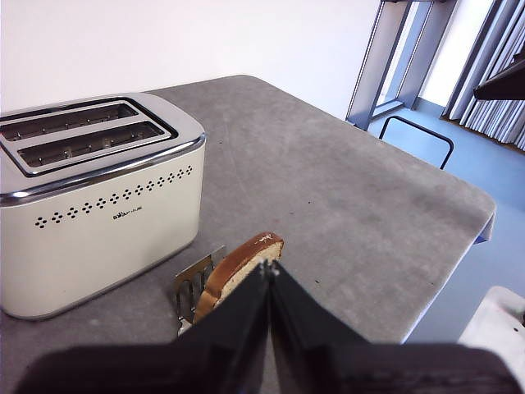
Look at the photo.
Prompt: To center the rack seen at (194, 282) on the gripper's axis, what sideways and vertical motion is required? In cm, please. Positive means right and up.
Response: -9.6, -19.8

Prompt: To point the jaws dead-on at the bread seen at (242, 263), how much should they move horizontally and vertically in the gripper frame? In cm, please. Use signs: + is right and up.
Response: -2.4, -10.4

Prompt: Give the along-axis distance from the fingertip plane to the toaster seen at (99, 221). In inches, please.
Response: 8.8

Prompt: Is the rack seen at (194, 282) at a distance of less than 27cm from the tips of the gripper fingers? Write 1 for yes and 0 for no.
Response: 0

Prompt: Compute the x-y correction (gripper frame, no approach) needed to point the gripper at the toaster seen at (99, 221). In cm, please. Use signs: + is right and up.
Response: -16.7, -8.0

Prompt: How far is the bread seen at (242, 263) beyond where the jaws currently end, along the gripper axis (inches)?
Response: 7.2

